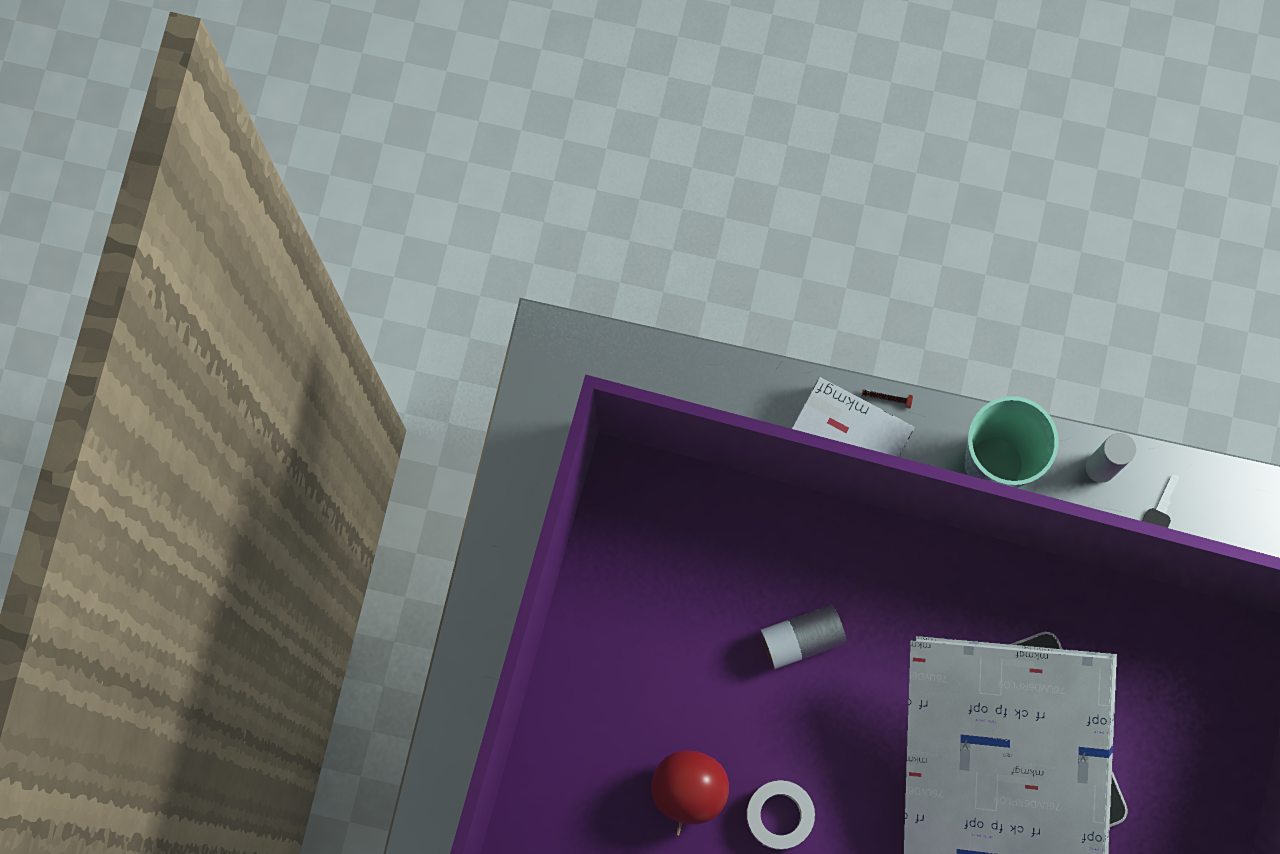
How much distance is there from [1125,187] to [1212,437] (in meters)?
0.312

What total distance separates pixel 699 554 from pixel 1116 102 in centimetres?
116.0

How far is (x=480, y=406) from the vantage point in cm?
278.2

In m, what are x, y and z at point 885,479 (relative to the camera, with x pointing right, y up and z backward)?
(0.186, -0.040, -1.827)

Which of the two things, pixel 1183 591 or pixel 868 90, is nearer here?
pixel 1183 591

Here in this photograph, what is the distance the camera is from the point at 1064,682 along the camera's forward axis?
1794mm

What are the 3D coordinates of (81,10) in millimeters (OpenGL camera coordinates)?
(-667, 497, -2879)

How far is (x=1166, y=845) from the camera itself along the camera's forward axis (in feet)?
6.189

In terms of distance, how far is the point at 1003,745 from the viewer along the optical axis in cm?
181.5

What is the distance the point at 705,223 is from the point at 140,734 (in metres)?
1.233

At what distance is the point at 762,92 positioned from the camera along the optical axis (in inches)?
112.44

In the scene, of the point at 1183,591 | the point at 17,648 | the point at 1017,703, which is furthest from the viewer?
the point at 1183,591

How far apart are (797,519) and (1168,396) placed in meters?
0.977

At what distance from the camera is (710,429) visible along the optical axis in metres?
1.821

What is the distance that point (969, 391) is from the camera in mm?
2783

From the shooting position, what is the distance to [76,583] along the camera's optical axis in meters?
1.504

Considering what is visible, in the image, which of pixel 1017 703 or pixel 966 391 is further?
pixel 966 391

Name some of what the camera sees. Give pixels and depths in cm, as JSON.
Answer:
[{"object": "bolt", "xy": [889, 397], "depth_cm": 195.3}, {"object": "battery", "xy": [803, 636], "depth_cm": 188.7}]
